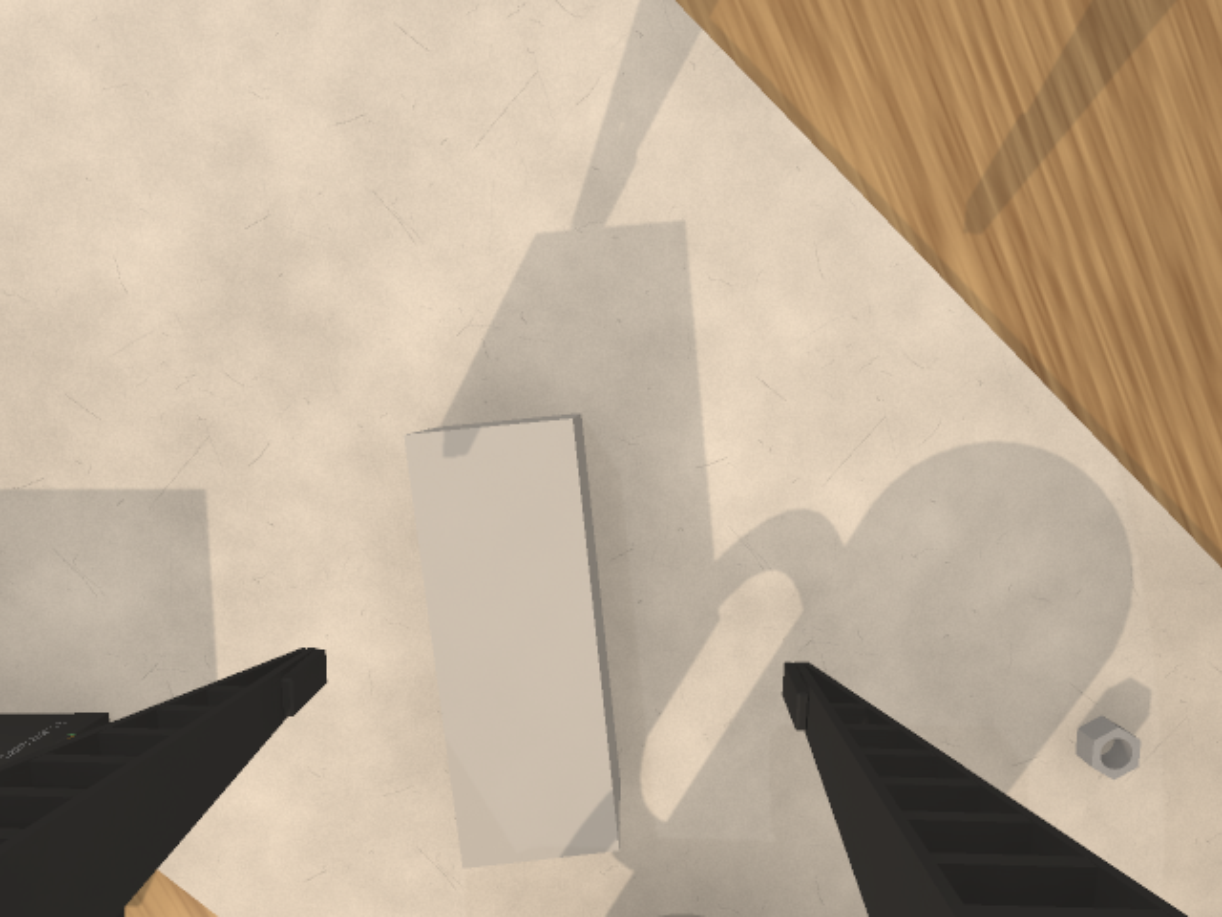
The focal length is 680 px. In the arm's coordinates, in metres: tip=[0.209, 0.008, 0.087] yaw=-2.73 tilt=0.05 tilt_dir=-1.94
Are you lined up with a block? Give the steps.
Block: pixel (518, 637)
Spot straight below the gripper: (567, 625)
Error right in the image ≈ -0.014 m
Error up in the image ≈ -0.004 m
Image right, in the arm's axes = (cos(yaw), sin(yaw)) = (cos(-2.73), sin(-2.73)) = (-0.916, -0.400)
Image up, in the arm's axes = (-sin(yaw), cos(yaw)) = (0.400, -0.916)
Move = error right × image right + error up × image up = -0.014 × (-0.916, -0.400) + (-0.004) × (0.400, -0.916) = (0.011, 0.009) m
Goal = tip + move = (0.209, 0.008) + (0.011, 0.009) = (0.220, 0.017) m
Distance to move = √(0.011² + 0.009²) = 0.014 m
Lined up (within 0.02 m)? 0.014 < 0.02, so yes
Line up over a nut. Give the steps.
Nut: pixel (1116, 755)
Spot straight below the gripper: (567, 625)
Error right in the image ≈ 0.184 m
Error up in the image ≈ -0.054 m
Image right, in the arm's axes = (cos(yaw), sin(yaw)) = (cos(-2.73), sin(-2.73)) = (-0.916, -0.400)
Image up, in the arm's axes = (-sin(yaw), cos(yaw)) = (0.400, -0.916)
Move = error right × image right + error up × image up = 0.184 × (-0.916, -0.400) + (-0.054) × (0.400, -0.916) = (-0.190, -0.024) m
Goal = tip + move = (0.209, 0.008) + (-0.190, -0.024) = (0.019, -0.016) m
Distance to move = √((-0.190)² + (-0.024)²) = 0.192 m
Lined up before the move (within 0.02 m)? 0.192 ≥ 0.02, so no
